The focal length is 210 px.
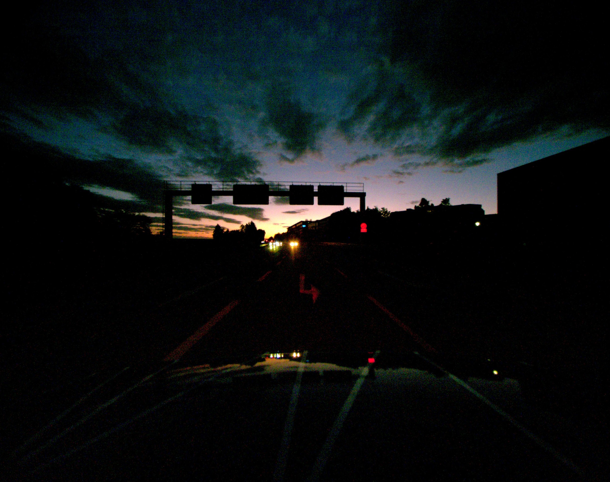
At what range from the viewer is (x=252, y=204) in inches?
954

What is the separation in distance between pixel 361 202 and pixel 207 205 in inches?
677

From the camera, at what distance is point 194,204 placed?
943 inches

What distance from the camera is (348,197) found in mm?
24288

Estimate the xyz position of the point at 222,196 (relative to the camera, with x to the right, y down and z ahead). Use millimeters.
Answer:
(-9186, -5183, 23598)

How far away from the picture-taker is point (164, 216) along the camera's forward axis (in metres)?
22.8

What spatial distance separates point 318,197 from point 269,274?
15.1 metres

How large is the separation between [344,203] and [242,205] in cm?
1158

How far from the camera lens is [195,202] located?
23921 millimetres

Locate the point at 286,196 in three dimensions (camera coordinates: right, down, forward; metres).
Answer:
(-2.15, -5.19, 23.88)

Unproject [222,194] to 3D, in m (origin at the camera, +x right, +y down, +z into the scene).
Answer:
(-9.02, -5.32, 23.17)

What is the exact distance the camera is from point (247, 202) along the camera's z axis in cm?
2421

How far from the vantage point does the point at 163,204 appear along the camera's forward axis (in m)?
23.0

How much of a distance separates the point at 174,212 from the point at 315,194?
52.3ft

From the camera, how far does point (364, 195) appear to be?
937 inches

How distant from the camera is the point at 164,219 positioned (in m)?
22.9
